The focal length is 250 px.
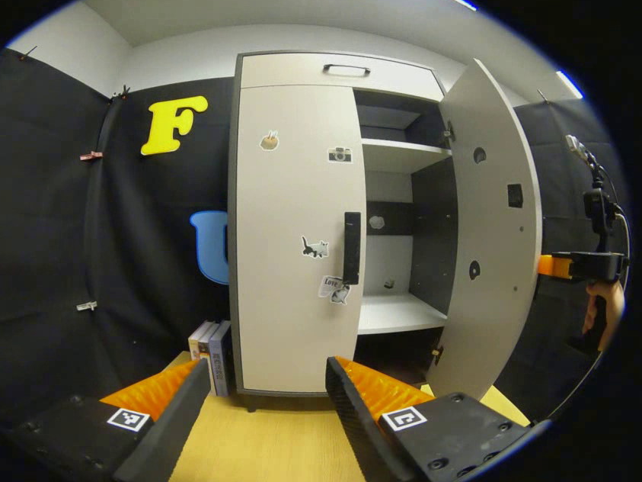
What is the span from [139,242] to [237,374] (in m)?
0.684

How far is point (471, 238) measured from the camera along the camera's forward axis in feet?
1.458

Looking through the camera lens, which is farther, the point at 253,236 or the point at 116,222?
the point at 116,222

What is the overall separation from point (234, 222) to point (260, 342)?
0.961 feet

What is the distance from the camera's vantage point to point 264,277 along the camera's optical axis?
46.0 cm

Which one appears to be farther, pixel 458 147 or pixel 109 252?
pixel 109 252

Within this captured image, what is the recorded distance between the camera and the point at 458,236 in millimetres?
500

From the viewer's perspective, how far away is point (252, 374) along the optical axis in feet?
1.560

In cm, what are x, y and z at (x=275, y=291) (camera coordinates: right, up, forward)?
(-8.8, -11.4, 46.3)

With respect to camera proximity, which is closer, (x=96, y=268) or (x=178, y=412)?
(x=178, y=412)

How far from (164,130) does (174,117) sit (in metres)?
0.078

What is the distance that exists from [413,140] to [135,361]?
1.518 m

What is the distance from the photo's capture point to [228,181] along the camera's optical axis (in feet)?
1.448

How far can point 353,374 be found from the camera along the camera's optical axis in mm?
119

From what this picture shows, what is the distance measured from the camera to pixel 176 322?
0.810 m

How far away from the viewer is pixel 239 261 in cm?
45.4

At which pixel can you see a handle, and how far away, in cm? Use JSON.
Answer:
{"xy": [346, 69], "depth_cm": 45.3}

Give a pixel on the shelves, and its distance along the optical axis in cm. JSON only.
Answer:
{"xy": [397, 313], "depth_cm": 60.6}

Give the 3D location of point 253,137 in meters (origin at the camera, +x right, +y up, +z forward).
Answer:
(-0.125, 0.240, 0.441)
